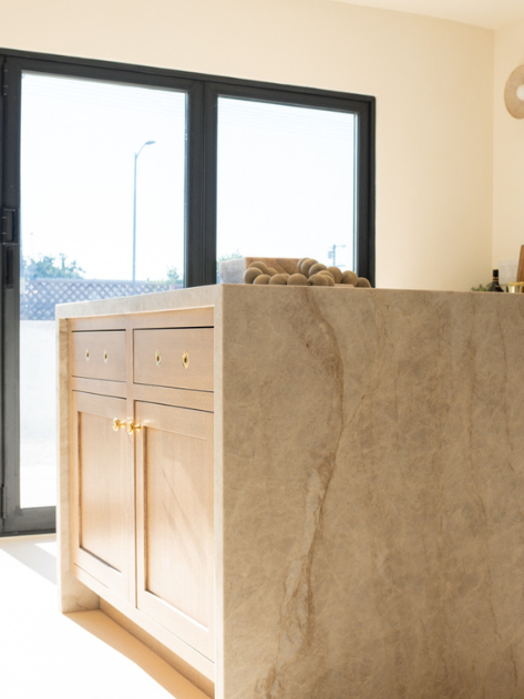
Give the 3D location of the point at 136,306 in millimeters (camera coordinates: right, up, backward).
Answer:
(-281, 97, -1957)

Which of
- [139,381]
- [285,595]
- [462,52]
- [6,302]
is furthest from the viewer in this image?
[462,52]

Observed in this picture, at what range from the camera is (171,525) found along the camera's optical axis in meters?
1.80

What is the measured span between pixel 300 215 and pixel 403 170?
593 millimetres

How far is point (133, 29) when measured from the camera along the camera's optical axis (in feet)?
12.1

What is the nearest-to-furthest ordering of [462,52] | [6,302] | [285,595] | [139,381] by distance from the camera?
[285,595]
[139,381]
[6,302]
[462,52]

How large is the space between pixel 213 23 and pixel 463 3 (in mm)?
1217

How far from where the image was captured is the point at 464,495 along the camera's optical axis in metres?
1.73

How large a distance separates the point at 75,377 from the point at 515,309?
125 centimetres

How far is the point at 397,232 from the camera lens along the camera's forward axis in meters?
4.22

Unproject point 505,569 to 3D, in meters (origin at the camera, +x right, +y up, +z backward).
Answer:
(0.50, -0.45, -1.76)

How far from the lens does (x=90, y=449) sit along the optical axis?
2.32 m

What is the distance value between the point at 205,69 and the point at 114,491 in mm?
2312

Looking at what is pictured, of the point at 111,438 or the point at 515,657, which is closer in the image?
the point at 515,657

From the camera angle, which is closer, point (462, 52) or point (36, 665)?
point (36, 665)

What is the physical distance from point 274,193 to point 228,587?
2767 millimetres

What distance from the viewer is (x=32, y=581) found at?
9.13 feet

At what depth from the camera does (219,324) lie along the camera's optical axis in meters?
1.50

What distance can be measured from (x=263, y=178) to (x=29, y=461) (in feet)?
5.33

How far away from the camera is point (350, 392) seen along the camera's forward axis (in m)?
1.62

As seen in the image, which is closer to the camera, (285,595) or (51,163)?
(285,595)

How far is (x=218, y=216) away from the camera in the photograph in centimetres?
390

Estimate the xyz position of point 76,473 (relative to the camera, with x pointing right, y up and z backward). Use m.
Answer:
(-0.51, -0.34, -2.42)
